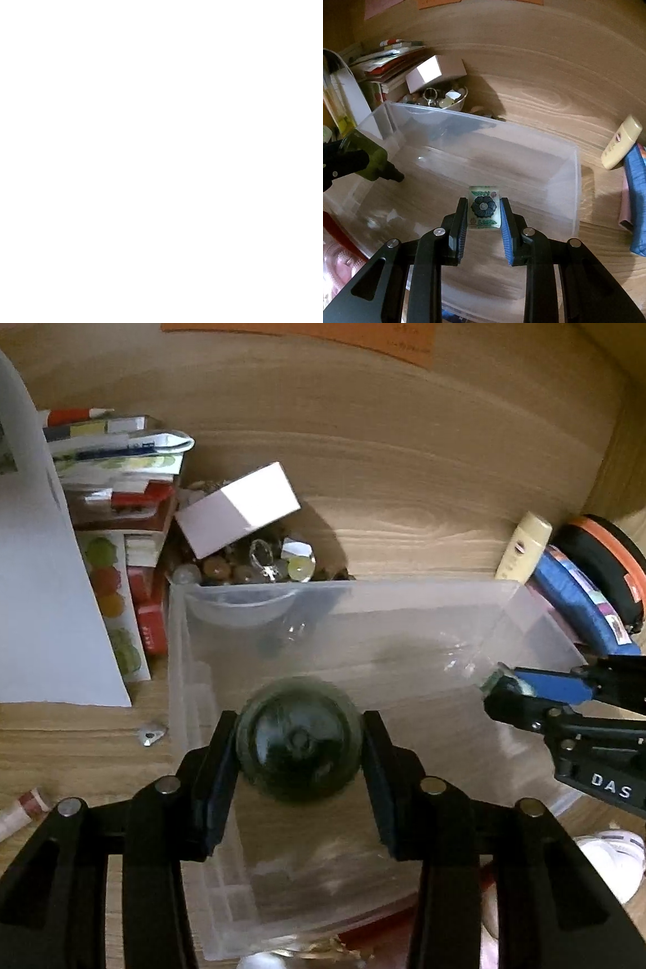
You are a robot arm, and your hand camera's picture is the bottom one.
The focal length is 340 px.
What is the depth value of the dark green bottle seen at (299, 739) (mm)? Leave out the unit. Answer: 102
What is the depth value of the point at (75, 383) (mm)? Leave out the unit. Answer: 137
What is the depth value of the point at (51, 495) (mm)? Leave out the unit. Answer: 88
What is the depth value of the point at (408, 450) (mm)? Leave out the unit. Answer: 262
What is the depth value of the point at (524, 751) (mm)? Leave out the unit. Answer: 222
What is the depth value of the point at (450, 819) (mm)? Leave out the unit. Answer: 65
